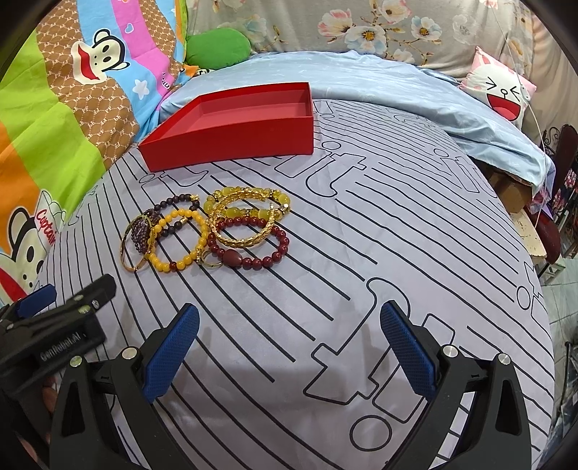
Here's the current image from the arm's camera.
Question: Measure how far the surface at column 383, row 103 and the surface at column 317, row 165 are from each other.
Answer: Straight line: 12.5 inches.

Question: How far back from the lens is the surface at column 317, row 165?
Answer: Estimated at 9.6 inches.

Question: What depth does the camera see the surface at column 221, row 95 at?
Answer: Approximately 15.2 inches.

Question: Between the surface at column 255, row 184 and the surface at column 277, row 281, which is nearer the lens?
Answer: That would be the surface at column 277, row 281.

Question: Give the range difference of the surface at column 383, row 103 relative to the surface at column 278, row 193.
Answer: The surface at column 383, row 103 sits 7.2 inches further back.

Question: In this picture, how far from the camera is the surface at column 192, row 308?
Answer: Its depth is about 4.1 inches.

